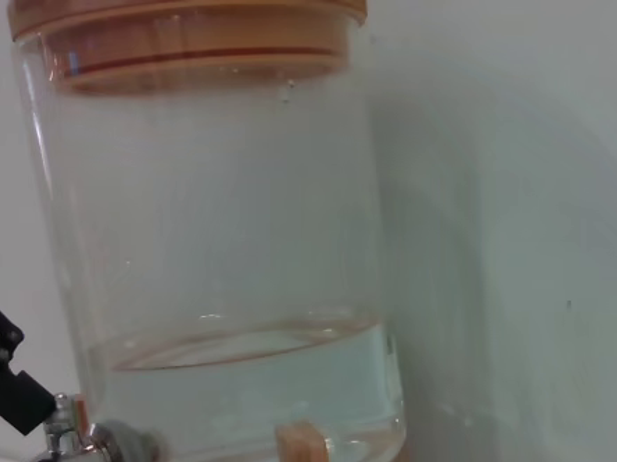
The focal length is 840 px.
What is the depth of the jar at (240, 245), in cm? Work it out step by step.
Physical size ≈ 14.2 cm
Endpoints: (56, 263), (381, 232)
Size in the image = sqrt((381 - 56)^2 + (263 - 232)^2) = 326 px
Depth = focal length * physical size / size in the image = 840 * 14.2 / 326 = 36.6 cm
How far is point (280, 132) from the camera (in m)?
0.347
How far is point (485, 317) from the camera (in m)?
0.474
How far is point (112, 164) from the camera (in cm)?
33.8
